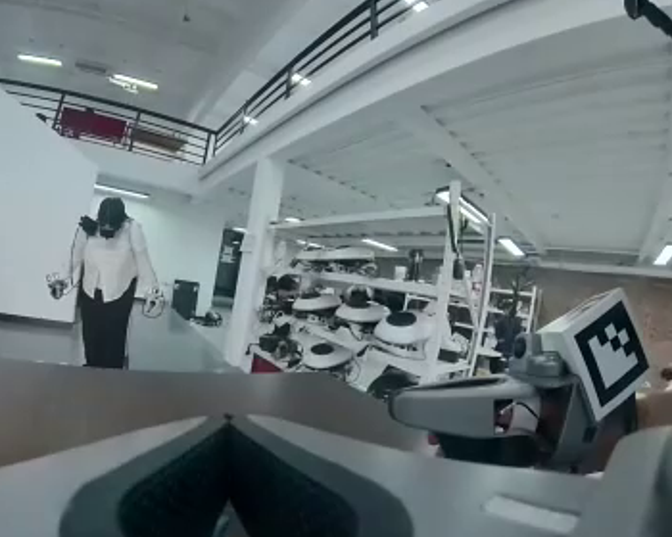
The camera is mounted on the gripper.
| pixel column 312, row 367 depth (from camera) (feet) | 7.1 |
| camera depth of pixel column 434, row 85 (feet) | 5.5 |
| pixel column 225, row 8 camera depth (feet) | 12.4 |
| depth reading for pixel column 64, row 116 (feet) | 9.8 |
